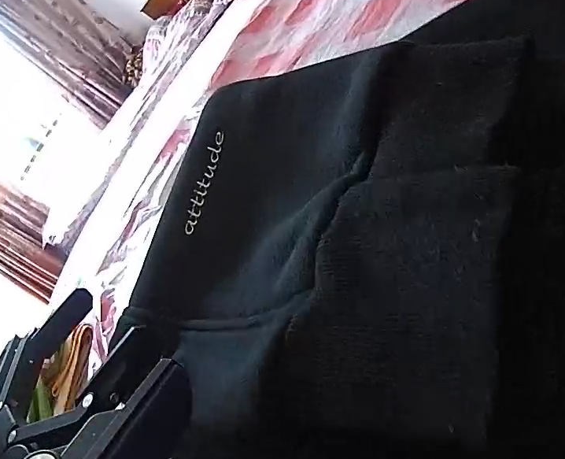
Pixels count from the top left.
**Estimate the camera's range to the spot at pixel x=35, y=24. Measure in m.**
Roughly 3.757 m.

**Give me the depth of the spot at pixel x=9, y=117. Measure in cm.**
Roughly 383.4 cm.

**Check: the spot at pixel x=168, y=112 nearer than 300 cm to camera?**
Yes.

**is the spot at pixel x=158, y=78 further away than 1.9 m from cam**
Yes.

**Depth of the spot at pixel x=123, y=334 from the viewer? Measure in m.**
Roughly 0.228 m.

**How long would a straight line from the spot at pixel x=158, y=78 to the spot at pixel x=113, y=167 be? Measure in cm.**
Roughly 75.1 cm.

